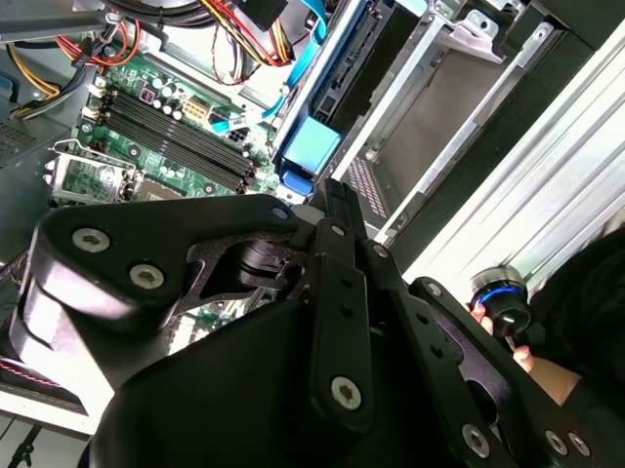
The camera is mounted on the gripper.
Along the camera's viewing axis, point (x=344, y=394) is 6 centimetres out.
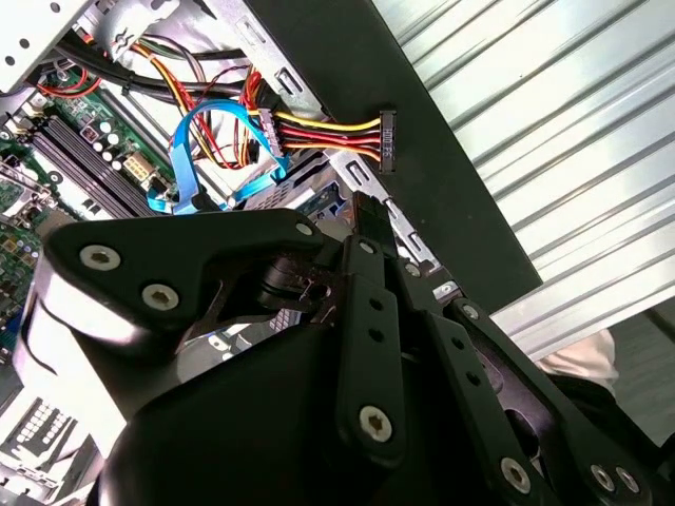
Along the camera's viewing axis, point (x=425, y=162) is 18 centimetres out.
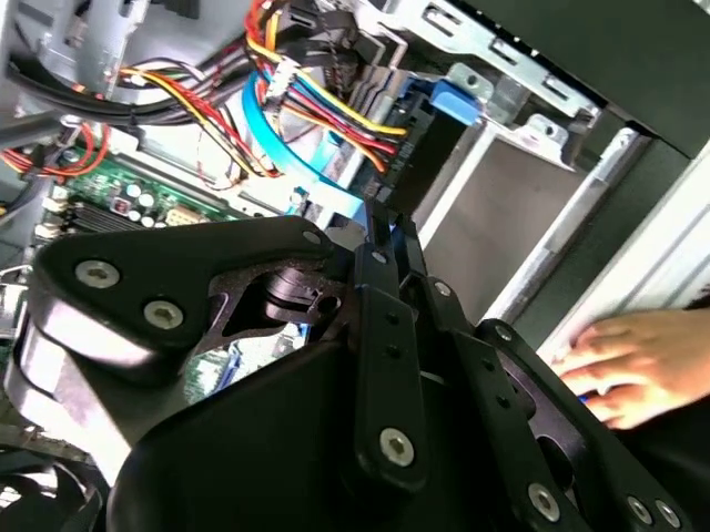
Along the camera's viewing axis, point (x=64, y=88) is 21 centimetres out.
